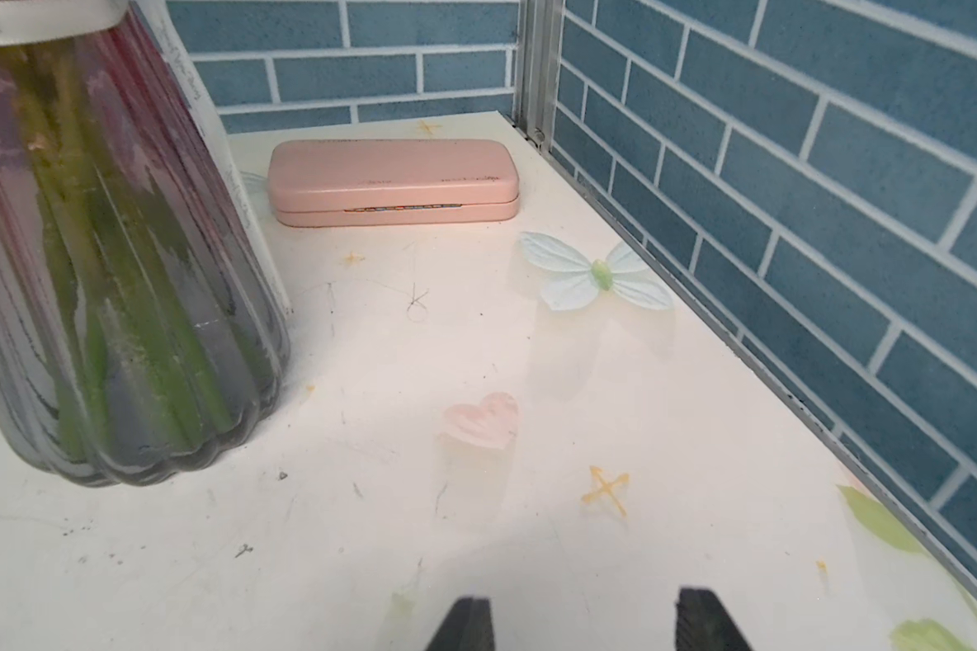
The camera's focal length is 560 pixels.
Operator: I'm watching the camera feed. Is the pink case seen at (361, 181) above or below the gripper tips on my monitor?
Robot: above
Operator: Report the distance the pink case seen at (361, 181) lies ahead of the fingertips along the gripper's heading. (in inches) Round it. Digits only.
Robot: 12
